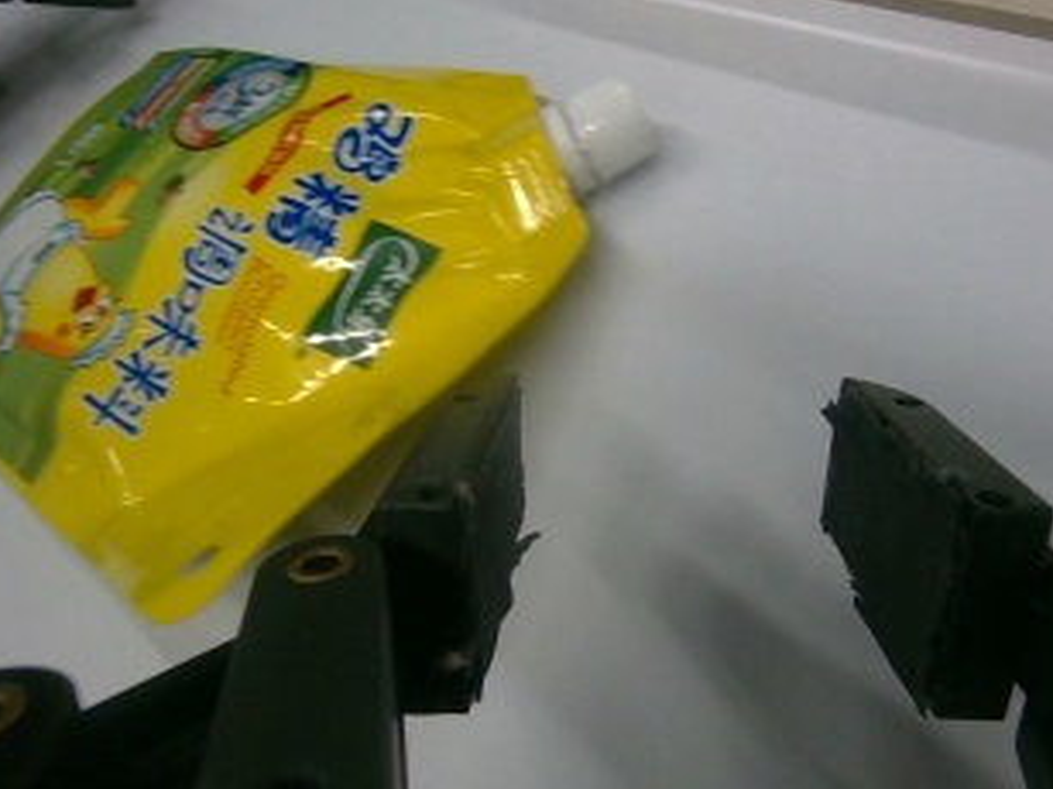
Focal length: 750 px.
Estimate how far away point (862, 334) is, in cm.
14.5
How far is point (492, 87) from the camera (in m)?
0.18
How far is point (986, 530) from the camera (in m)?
0.07
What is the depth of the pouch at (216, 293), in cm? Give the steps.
Physical size ≈ 15.1 cm
Opposite edges: (9, 477), (467, 73)
Apparent size = sqrt((467 - 9)^2 + (477 - 73)^2) = 611 px
Depth = focal length * physical size / apparent size = 750 * 15.1 / 611 = 18.5 cm
